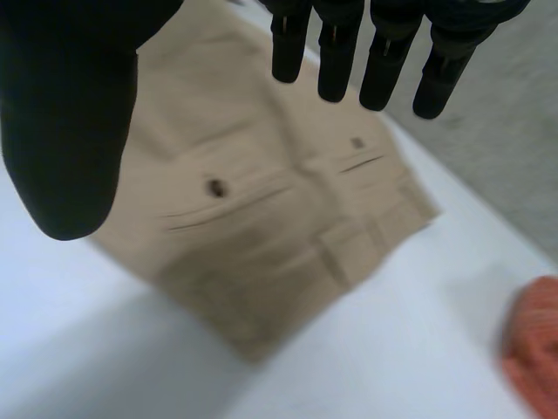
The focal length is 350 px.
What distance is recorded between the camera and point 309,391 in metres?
0.21

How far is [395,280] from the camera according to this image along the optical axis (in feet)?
1.10

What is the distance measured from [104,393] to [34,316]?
5.2 cm

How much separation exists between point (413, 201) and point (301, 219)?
218mm

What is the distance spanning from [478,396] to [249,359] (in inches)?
8.27

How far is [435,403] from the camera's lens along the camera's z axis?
0.26 meters

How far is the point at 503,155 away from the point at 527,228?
13.8cm

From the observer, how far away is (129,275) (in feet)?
0.68

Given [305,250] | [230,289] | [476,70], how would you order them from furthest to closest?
[476,70], [305,250], [230,289]

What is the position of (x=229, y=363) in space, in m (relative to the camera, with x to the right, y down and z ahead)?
(-0.027, 0.092, 0.201)

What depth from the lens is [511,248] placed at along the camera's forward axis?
1.848ft

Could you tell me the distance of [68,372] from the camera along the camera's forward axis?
16.1cm

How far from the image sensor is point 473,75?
0.60 metres

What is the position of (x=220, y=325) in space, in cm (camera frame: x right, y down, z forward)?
(-3.5, 7.4, 21.4)

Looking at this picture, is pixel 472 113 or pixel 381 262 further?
pixel 472 113

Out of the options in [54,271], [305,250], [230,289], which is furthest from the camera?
[305,250]

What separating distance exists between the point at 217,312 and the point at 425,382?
0.577 feet

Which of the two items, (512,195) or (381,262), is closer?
(381,262)

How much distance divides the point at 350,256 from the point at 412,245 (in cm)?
11.5

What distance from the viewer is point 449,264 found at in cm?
41.3

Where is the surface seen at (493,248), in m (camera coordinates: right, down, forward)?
(0.331, 0.064, 0.520)

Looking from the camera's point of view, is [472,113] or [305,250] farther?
[472,113]

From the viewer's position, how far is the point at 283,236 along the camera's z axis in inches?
11.53
